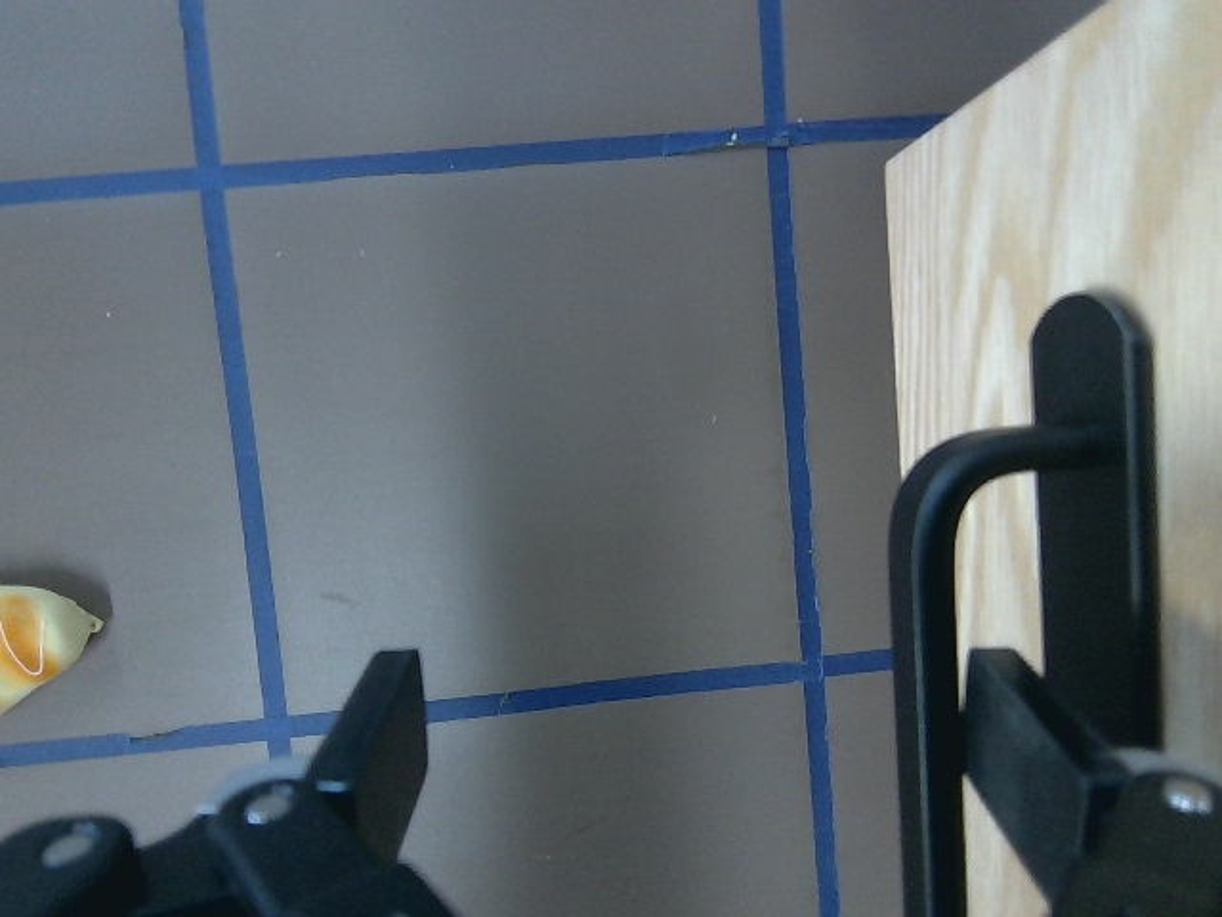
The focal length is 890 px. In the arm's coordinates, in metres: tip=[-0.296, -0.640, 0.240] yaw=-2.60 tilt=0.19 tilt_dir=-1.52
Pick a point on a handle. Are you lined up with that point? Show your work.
Handle: at (925, 574)
Where the gripper would land: (617, 523)
Gap right in the image ~ 0.036 m
Gap up in the image ~ 0.021 m (measured parallel to the ground, though from here the point appears below the landing spot)
Image right, in the arm's axes = (cos(yaw), sin(yaw)) = (cos(-2.60), sin(-2.60)) = (-0.857, -0.516)
Image up, in the arm's axes = (-sin(yaw), cos(yaw)) = (0.516, -0.857)
Move = gap right * image right + gap up * image up = 0.036 * (-0.857, -0.516) + 0.021 * (0.516, -0.857) = (-0.020, -0.037) m
Target = tip + move = (-0.296, -0.640) + (-0.020, -0.037) = (-0.316, -0.677) m
Length of the move = sqrt((-0.020)**2 + (-0.037)**2) = 0.042 m
Lined up (within 0.02 m)? 0.042 >= 0.02, so no
